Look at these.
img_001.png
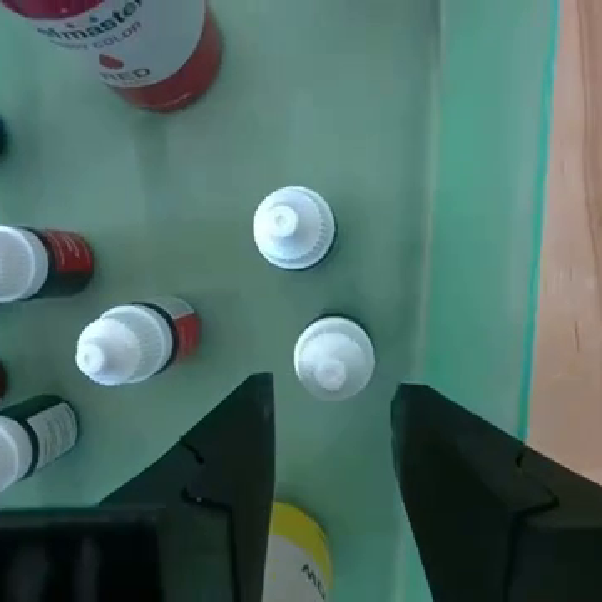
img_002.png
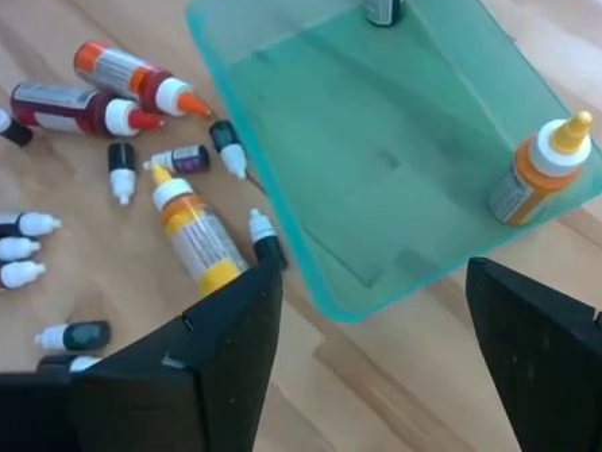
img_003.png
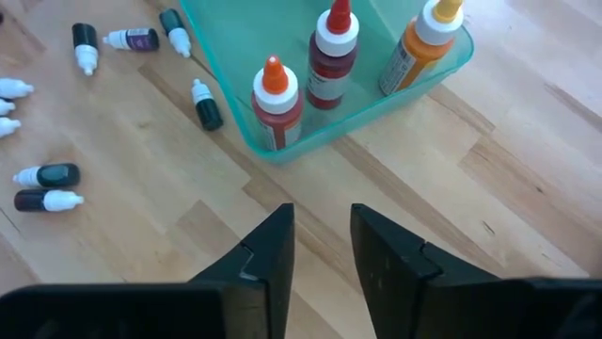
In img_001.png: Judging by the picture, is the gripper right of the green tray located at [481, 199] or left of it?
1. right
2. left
2
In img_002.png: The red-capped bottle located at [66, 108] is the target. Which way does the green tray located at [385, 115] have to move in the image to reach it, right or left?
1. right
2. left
2
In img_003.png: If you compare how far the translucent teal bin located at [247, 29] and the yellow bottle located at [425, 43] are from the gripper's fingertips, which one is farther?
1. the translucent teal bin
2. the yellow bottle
1
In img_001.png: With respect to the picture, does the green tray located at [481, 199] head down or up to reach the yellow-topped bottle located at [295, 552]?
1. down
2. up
1
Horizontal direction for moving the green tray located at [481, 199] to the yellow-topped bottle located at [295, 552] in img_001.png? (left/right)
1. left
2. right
1
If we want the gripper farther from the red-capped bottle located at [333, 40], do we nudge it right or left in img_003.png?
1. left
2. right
1
